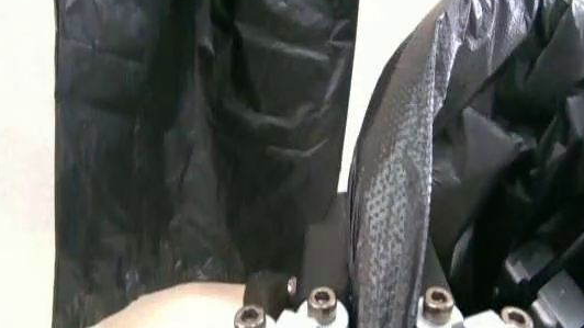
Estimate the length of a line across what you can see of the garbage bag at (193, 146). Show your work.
Real span ≈ 26.2 cm
Opposite edges: (56, 143), (340, 150)
Span in pixels = √((340 − 56)² + (150 − 143)²) = 284 px
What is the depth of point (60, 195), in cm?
25.7
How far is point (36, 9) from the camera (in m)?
0.303
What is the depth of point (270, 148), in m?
0.393
